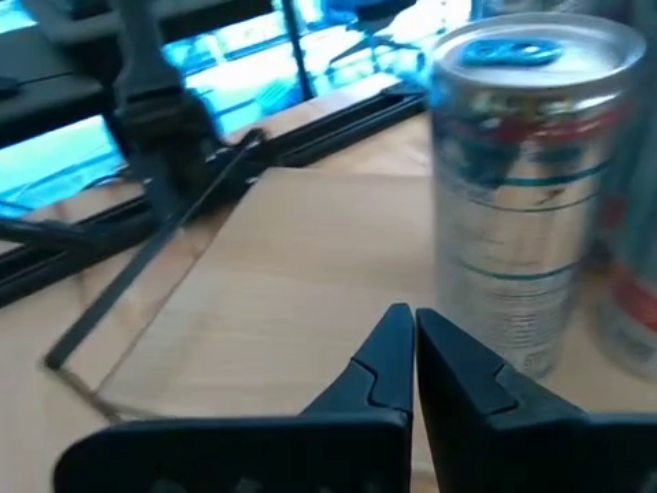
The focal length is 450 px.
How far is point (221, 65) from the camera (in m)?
3.409
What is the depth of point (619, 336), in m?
0.179
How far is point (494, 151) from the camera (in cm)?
11.5
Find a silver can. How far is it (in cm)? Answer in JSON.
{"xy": [529, 178], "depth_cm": 11.8}
